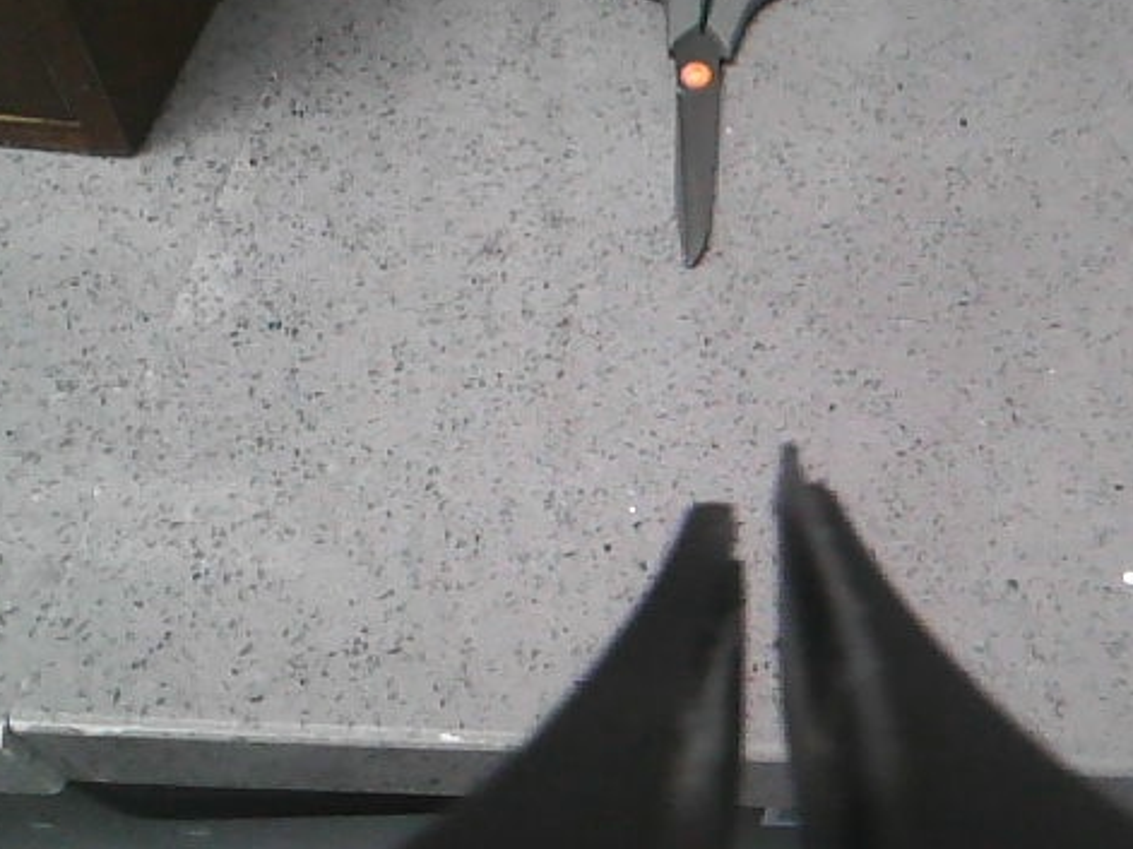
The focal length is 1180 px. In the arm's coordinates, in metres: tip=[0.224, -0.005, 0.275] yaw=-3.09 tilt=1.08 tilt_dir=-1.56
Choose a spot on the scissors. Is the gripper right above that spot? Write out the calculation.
Scissors: at (706, 3)
Going straight down, the gripper lands at: (775, 588)
Gap right in the picture ~ -0.008 m
Gap up in the picture ~ 0.303 m
Picture right, in the arm's axes = (cos(yaw), sin(yaw)) = (cos(-3.09), sin(-3.09)) = (-0.999, -0.052)
Picture up, in the arm's axes = (-sin(yaw), cos(yaw)) = (0.052, -0.999)
Move = gap right * picture right + gap up * picture up = -0.008 * (-0.999, -0.052) + 0.303 * (0.052, -0.999) = (0.024, -0.302) m
Goal = tip + move = (0.224, -0.005) + (0.024, -0.302) = (0.248, -0.307) m
Length of the move = sqrt(0.024**2 + (-0.302)**2) = 0.303 m
Lined up (within 0.02 m)? 0.303 >= 0.02, so no
